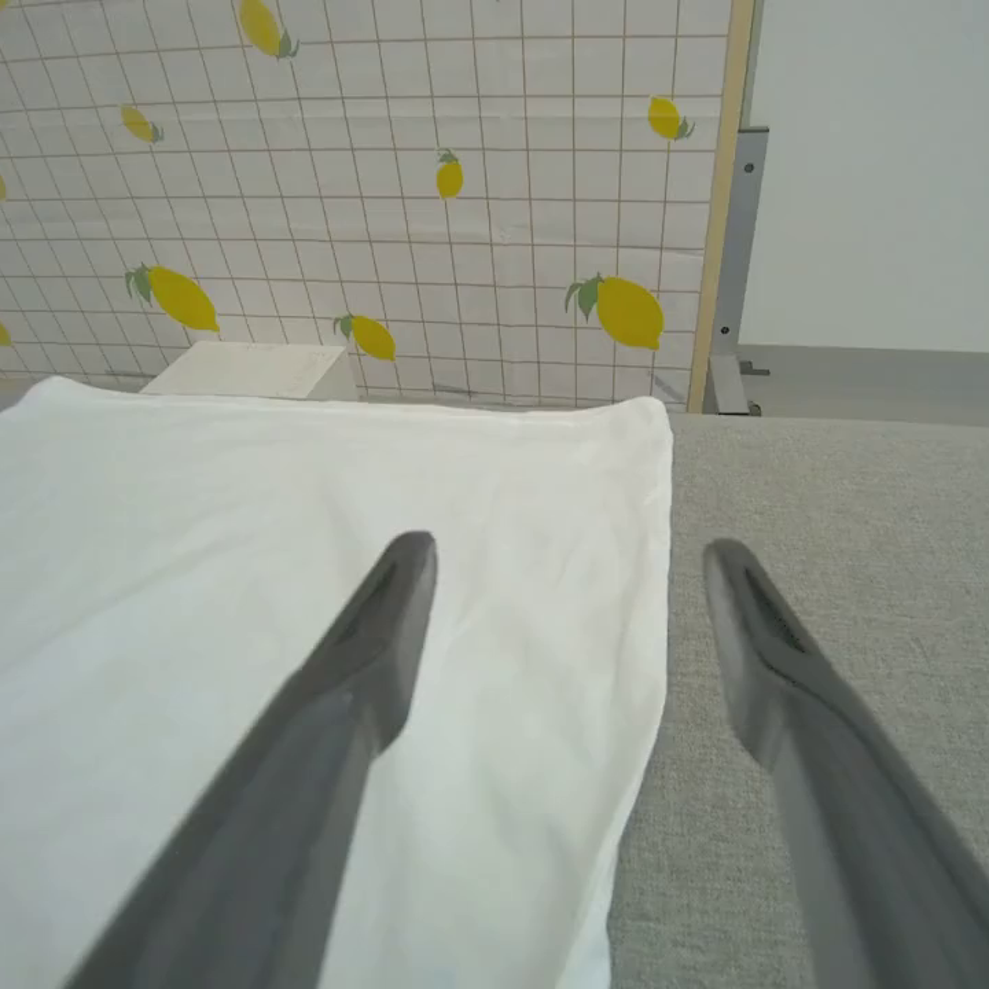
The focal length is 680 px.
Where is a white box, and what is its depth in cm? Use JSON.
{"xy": [223, 368], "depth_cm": 87.7}
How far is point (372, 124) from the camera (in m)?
0.72
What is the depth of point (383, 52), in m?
0.68
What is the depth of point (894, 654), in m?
0.23
